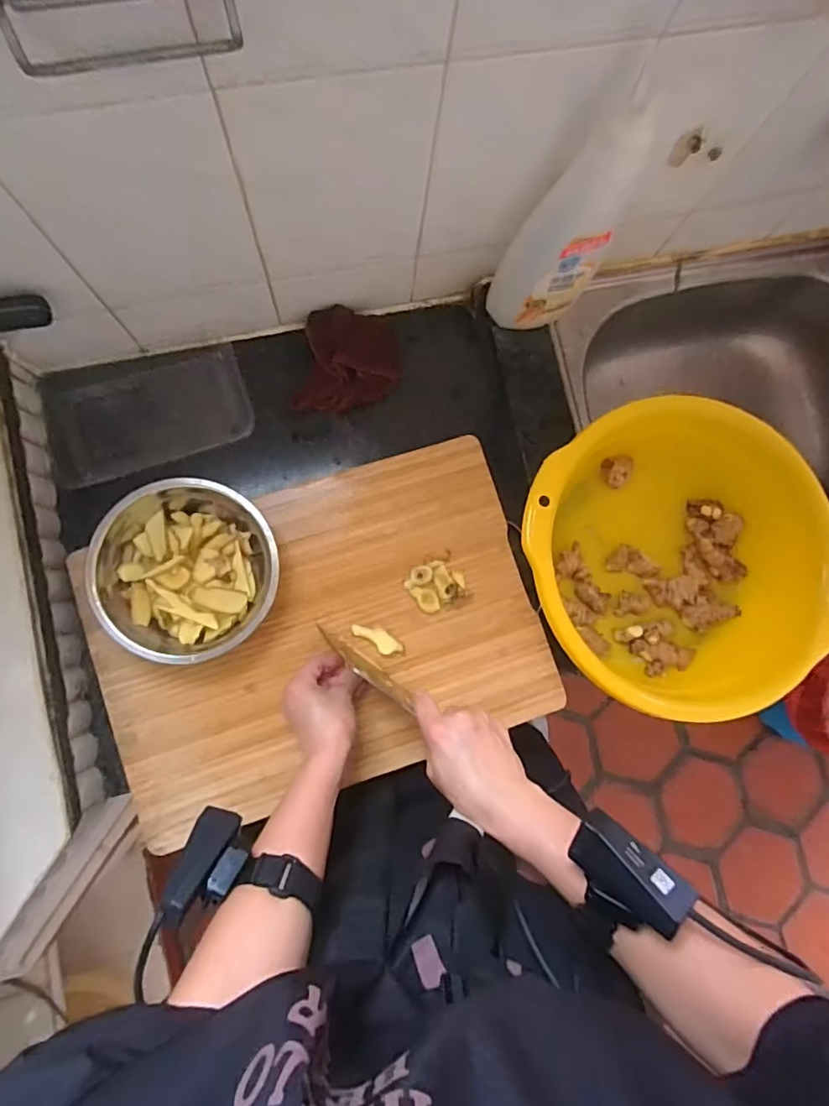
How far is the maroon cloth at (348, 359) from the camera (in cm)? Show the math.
Edges: (340, 305), (340, 414)
Actual size ≈ 12.1 cm
Size in pixels = 414 - 305 = 109 px
Focal length ≈ 550 px
Depth = focal length * actual size / size in pixels = 550 * 12.1 / 109 = 61.1 cm
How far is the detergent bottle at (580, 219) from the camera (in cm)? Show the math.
Edges: (654, 101), (500, 327)
Actual size ≈ 24.7 cm
Size in pixels = sqrt((654 - 500)^2 + (327 - 101)^2) = 273 px
Depth = focal length * actual size / size in pixels = 550 * 24.7 / 273 = 49.8 cm
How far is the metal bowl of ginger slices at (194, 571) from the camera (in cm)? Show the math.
Edges: (85, 571), (280, 571)
Actual size ≈ 19.0 cm
Size in pixels = 280 - 85 = 195 px
Depth = focal length * actual size / size in pixels = 550 * 19.0 / 195 = 53.6 cm
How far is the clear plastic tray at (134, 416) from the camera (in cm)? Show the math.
Edges: (48, 435), (249, 395)
Actual size ≈ 21.8 cm
Size in pixels = sqrt((249 - 48)^2 + (435 - 395)^2) = 205 px
Depth = focal length * actual size / size in pixels = 550 * 21.8 / 205 = 58.5 cm
